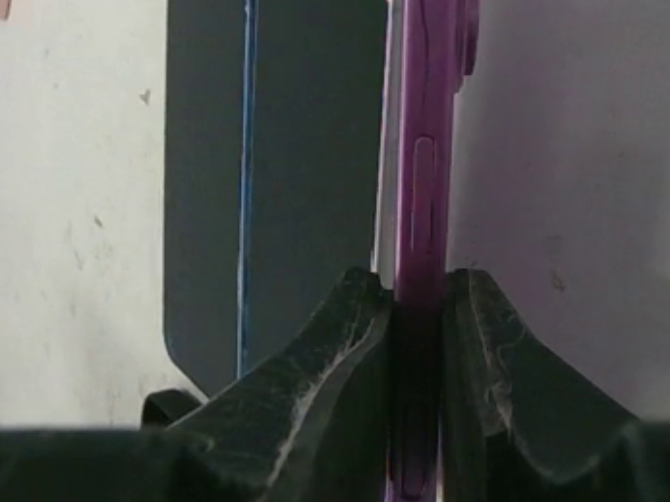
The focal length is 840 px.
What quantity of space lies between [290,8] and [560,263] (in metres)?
0.113

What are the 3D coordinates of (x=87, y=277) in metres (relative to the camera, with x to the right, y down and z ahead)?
(-0.124, 0.012, 0.445)

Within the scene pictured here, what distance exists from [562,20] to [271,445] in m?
0.116

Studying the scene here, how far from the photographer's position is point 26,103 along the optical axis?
1.744 ft

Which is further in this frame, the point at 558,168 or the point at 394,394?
the point at 558,168

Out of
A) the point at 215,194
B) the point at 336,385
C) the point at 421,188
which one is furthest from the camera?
the point at 215,194

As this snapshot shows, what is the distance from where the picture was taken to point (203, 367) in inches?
12.16

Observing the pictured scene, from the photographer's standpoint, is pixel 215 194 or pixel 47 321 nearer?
pixel 215 194

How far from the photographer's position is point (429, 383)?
123 millimetres

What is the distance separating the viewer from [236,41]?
0.263m

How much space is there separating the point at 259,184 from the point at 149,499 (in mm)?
225

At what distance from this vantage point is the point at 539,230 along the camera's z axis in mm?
170

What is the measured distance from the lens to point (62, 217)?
0.480 meters

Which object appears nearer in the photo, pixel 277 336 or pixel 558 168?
pixel 558 168

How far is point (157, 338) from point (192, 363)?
0.177 feet

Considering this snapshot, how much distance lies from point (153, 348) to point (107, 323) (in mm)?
64

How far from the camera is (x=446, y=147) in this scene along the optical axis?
0.117 m

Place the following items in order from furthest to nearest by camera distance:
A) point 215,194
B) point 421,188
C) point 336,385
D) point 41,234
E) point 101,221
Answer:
1. point 41,234
2. point 101,221
3. point 215,194
4. point 421,188
5. point 336,385

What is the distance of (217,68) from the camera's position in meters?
0.278

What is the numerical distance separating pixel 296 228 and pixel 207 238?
65mm

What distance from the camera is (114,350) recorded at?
0.416 meters

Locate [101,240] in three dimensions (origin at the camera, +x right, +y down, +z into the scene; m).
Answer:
(-0.112, -0.006, 0.424)

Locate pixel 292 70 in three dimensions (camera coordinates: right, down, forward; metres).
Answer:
(-0.011, -0.051, 0.234)
